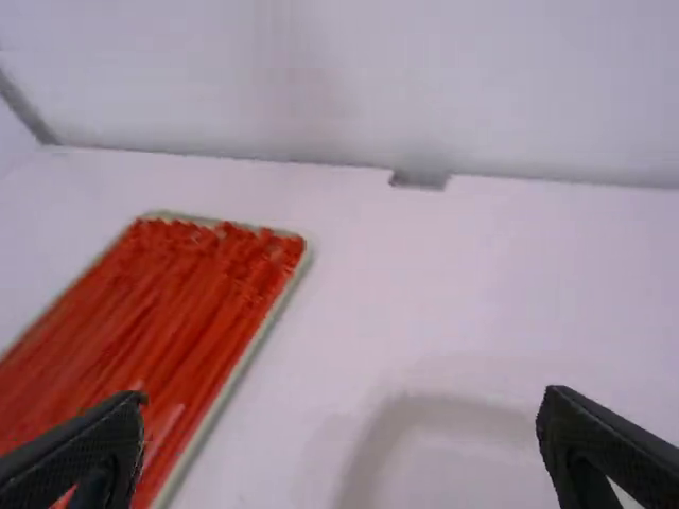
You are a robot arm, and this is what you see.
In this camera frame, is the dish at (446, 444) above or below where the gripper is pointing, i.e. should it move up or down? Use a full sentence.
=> To point straight at the dish at (446, 444), the robot's hand shifts in its camera picture down.
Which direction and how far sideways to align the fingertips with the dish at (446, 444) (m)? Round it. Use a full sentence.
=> Compared with the fingertips, the dish at (446, 444) sits off to the side by 0.07 meters right.
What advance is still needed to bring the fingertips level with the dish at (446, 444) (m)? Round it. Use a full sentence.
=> Along where the gripper points, the separation between its tips and the dish at (446, 444) is 0.13 meters.
